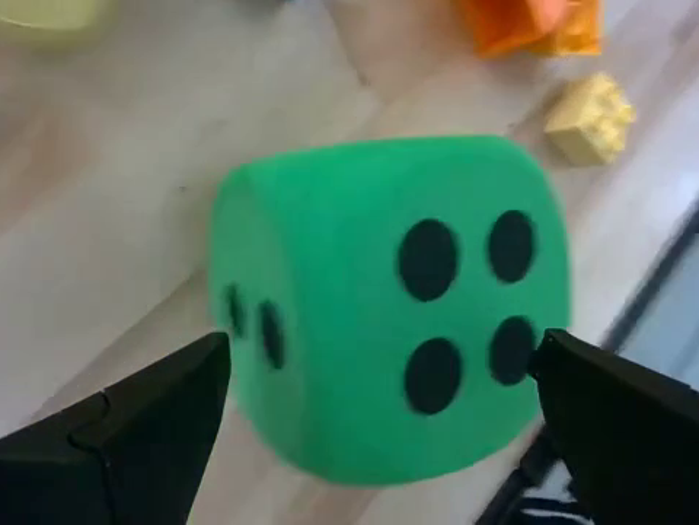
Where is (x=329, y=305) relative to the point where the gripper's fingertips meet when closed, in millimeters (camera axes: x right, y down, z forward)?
(-11, -12, -17)

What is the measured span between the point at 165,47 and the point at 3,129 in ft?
0.17

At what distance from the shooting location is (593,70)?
0.819ft

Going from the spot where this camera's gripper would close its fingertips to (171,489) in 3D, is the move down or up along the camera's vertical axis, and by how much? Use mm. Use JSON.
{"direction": "down", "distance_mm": 18}

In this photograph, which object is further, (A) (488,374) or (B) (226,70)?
(B) (226,70)

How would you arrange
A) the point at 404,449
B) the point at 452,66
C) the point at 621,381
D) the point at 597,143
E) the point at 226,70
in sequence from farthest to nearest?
1. the point at 597,143
2. the point at 452,66
3. the point at 226,70
4. the point at 404,449
5. the point at 621,381

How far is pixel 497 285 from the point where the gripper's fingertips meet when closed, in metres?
0.03

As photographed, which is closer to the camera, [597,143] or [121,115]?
[121,115]

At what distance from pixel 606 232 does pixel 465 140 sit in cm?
19.7

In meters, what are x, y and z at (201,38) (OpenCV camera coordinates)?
(-0.047, -0.070, 0.148)

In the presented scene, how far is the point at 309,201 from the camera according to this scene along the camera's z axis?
96 mm

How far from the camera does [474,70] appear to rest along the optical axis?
20.7 cm

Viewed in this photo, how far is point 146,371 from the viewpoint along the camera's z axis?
8.2cm

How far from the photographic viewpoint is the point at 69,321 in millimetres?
136

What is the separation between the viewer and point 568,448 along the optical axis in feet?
0.30

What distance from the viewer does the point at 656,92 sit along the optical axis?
0.926 ft

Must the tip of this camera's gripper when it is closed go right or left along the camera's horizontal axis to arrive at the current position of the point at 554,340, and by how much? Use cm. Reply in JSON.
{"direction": "right", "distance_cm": 3.5}

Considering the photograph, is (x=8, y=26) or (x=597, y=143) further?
(x=597, y=143)

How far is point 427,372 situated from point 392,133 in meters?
0.11

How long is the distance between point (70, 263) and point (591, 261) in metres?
0.25

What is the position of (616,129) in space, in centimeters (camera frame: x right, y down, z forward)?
(13.0, -6.5, 23.2)

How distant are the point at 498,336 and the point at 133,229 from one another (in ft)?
0.36

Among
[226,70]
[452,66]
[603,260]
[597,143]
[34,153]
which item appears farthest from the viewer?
[603,260]

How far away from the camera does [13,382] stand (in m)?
0.13

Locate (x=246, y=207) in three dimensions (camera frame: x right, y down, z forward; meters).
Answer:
(-0.025, -0.013, 0.112)

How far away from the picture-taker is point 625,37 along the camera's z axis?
0.26m

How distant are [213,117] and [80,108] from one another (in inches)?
1.50
